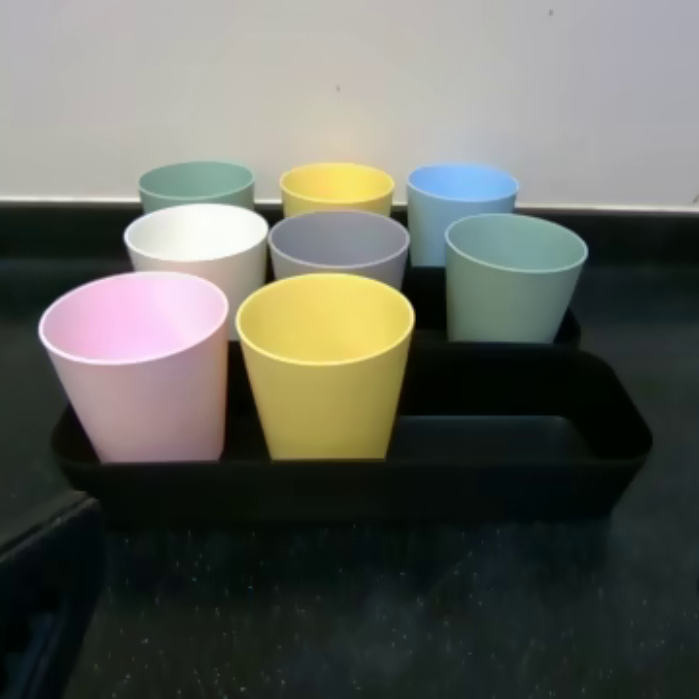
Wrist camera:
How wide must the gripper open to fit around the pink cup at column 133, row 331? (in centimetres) 6.4
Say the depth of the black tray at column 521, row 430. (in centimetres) 33.7
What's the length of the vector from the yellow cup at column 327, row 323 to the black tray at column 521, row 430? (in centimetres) 12.3
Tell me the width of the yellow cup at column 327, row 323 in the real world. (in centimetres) 6.2
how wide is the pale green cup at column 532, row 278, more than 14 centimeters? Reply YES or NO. NO
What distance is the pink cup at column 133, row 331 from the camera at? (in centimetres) 27.7
